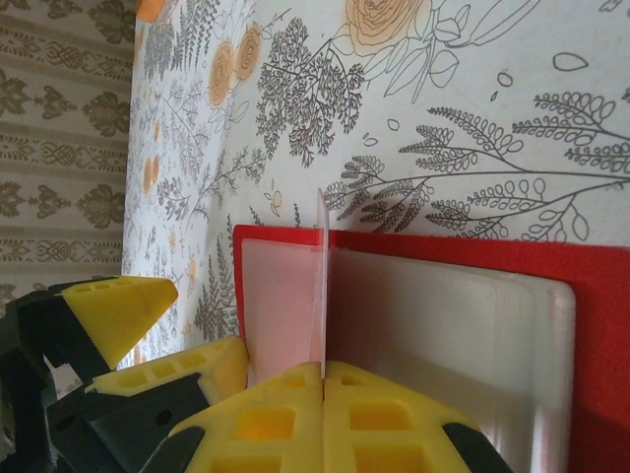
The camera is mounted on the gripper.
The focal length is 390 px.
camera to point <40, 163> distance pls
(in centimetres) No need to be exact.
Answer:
54 centimetres
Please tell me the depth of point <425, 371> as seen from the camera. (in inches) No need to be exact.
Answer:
4 inches
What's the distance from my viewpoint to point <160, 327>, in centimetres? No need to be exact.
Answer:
34 centimetres
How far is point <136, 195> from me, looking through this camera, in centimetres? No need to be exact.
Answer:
46 centimetres
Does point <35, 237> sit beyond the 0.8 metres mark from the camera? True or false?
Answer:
false
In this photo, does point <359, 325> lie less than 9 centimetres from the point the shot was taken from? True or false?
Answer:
false
